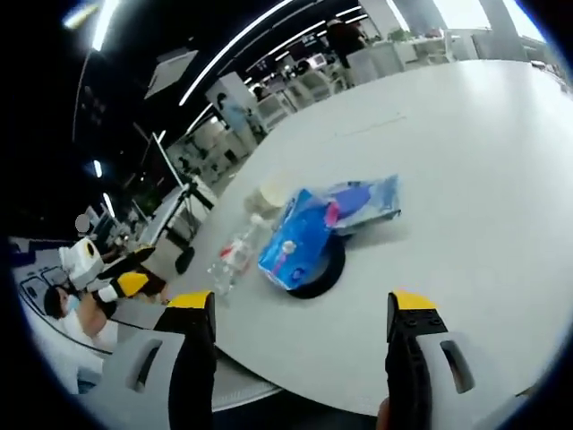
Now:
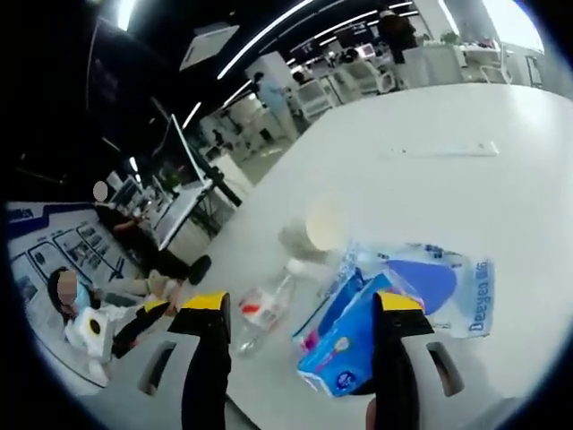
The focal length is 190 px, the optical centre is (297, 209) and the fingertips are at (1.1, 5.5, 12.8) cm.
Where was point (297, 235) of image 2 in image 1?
[255, 198]
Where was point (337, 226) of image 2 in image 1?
[285, 188]
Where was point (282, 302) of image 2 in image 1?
[250, 246]
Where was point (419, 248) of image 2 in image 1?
[343, 185]
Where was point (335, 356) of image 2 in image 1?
[287, 257]
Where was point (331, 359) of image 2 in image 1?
[285, 261]
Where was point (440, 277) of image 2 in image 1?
[359, 194]
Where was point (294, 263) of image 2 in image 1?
[255, 217]
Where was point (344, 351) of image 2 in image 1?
[293, 254]
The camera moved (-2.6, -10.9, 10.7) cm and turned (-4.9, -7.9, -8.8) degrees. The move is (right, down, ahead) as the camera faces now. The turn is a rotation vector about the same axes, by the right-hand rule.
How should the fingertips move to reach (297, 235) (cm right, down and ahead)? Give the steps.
In image 1: (255, 198)
Lens distortion: small
With the camera's turn undone = (255, 198) rotated by (4.9, 7.9, 8.8) degrees = (285, 178)
Shift in y = 178 − 235 = -57 px
Pixels from centre = 178 − 209 = -31 px
Depth = (focal length × move down − pixels from centre × move ahead) / shift = (190 × (-10.9) − (-31) × 10.7) / (-57) = (-2071 − (-331.7)) / (-57) = -1739.3 / (-57) = 30.5 cm
Right of the camera = (x − centre x) × depth / focal length = (297 − 297) × 30.5 / 190 = 0.0 cm
Down from the camera = (y − centre y) × depth / focal length = (235 − 209) × 30.5 / 190 = 4.2 cm
Offset = (right, down, depth) − fingertips = (0.0, 4.2, 30.5) − (1.1, 5.5, 12.8) = (-1.1, -1.3, 17.7) cm
Between the fingers? no
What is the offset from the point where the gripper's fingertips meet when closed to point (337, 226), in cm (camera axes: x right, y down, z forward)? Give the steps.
In image 1: (285, 188)
Lens distortion: small
With the camera's turn undone = (285, 188) rotated by (4.9, 7.9, 8.8) degrees = (316, 172)
Shift in y = 172 − 226 = -54 px
Pixels from centre = 172 − 209 = -37 px
Depth = (focal length × move down − pixels from centre × move ahead) / shift = (190 × (-10.9) − (-37) × 10.7) / (-54) = (-2071 − (-395.9)) / (-54) = -1675.1 / (-54) = 31.0 cm
Right of the camera ≈ 6.7 cm
Down from the camera ≈ 2.8 cm
Offset = (right, down, depth) − fingertips = (6.7, 2.8, 31.0) − (1.1, 5.5, 12.8) = (5.6, -2.7, 18.2) cm
Between the fingers? no
